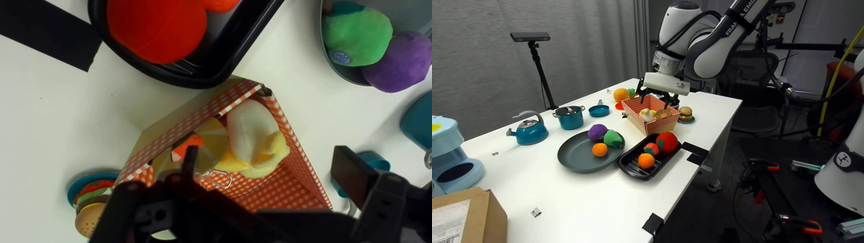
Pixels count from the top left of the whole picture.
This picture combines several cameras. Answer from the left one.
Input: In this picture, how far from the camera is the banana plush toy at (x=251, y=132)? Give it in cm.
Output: Depth: 21.6cm.
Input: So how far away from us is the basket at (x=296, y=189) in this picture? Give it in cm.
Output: It's roughly 39.8cm from the lens.
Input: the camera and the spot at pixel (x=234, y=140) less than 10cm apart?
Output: no
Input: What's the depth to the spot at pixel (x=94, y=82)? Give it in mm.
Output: I'd say 278mm.
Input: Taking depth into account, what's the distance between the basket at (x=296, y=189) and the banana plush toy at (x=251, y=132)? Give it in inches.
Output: approx 9.1in
